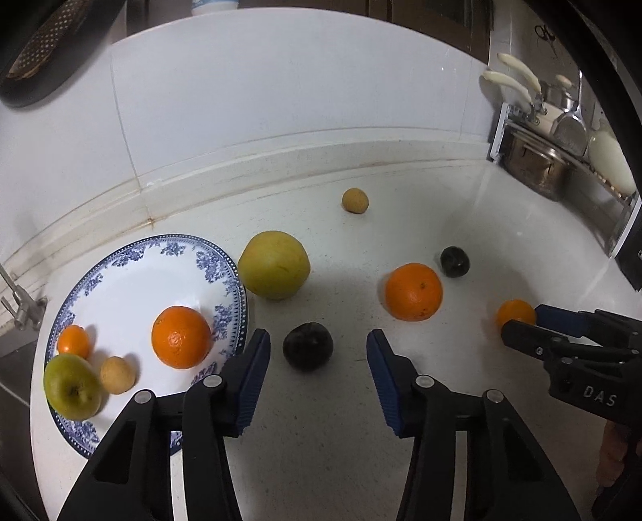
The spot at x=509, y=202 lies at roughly 311 mm from the camera.
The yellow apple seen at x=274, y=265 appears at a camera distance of 153 mm.
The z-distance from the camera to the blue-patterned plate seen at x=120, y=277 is 187 mm.
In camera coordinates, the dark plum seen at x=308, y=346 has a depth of 132 mm.
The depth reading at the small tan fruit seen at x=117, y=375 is 109 mm.
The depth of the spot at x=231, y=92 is 216 mm.
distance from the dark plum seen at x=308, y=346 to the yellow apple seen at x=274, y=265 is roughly 55 mm
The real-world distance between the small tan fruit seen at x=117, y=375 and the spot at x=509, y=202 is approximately 527 mm.
